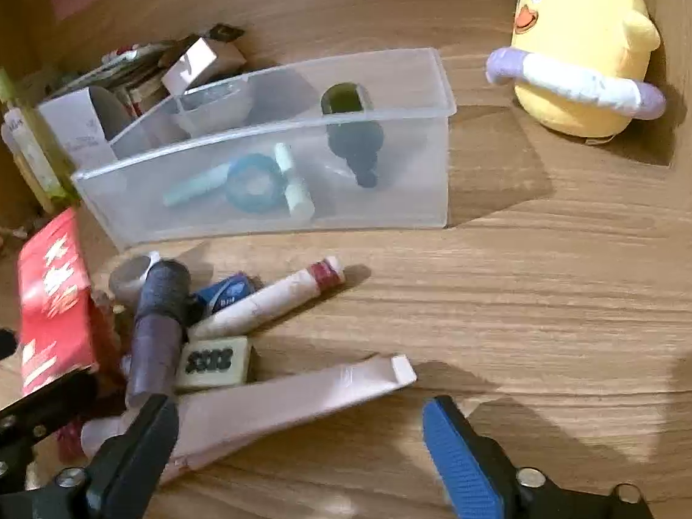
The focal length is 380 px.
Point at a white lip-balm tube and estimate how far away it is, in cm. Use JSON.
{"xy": [275, 299], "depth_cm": 18.4}
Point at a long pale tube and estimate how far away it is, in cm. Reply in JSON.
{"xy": [281, 403], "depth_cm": 13.3}
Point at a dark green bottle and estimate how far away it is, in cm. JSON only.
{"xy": [352, 128], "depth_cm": 17.0}
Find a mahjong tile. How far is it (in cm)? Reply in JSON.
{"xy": [214, 366], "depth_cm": 15.9}
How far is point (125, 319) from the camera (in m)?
0.215
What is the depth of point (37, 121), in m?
0.330
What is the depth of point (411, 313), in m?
0.172
